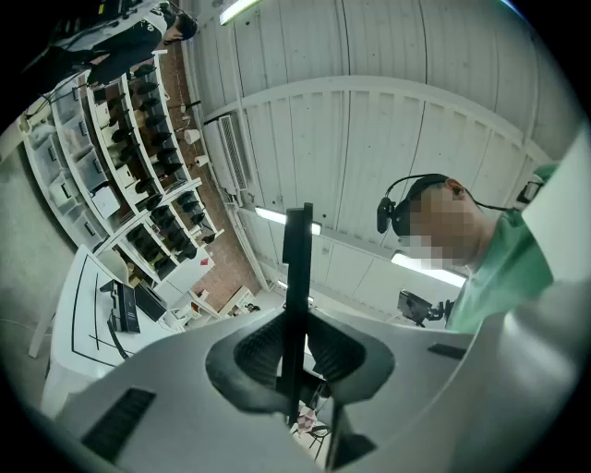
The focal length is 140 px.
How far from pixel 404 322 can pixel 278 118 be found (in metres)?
4.933

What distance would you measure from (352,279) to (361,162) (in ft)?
7.661

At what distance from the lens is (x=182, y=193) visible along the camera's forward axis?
1.689 meters

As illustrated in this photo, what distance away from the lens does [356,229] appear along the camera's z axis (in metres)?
2.064

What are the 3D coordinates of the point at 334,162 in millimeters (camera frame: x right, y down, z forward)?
(511, -975, 1632)

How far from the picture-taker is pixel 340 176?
1.717 meters

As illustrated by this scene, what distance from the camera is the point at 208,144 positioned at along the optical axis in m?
2.139

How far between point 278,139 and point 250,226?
2538mm

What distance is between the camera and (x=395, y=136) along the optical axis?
42.25 inches

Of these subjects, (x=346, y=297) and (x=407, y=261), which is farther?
(x=346, y=297)

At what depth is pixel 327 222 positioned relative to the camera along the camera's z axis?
2.314 metres

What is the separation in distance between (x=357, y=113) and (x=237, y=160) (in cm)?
196.8

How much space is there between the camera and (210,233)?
2.670 meters

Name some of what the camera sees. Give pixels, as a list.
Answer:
- handset [295, 278]

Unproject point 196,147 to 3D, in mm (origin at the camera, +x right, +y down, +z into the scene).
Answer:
(-1956, -1793, 2132)

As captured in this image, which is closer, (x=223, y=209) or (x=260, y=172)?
(x=260, y=172)

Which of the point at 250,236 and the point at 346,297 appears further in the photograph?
the point at 250,236

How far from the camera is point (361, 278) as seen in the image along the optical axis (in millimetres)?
2660
